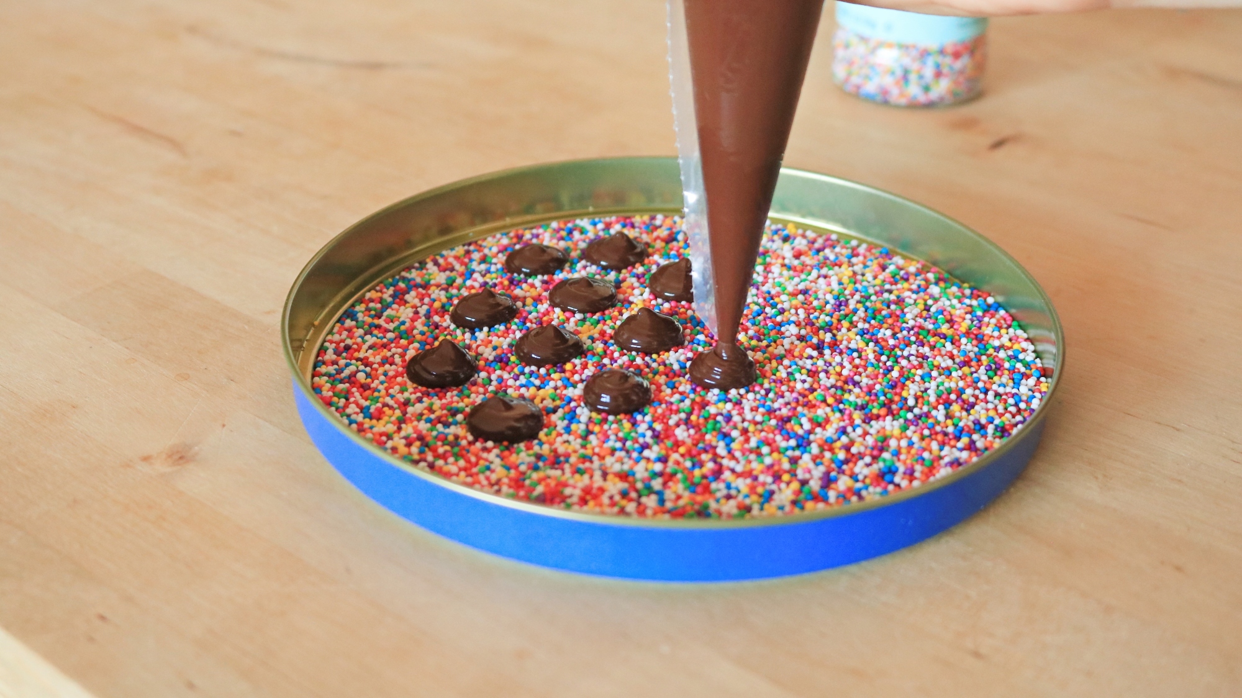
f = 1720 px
Roughly how long would you say the chocolate drop seen at x=504, y=418 is (mm)? Digits only.
Answer:
18
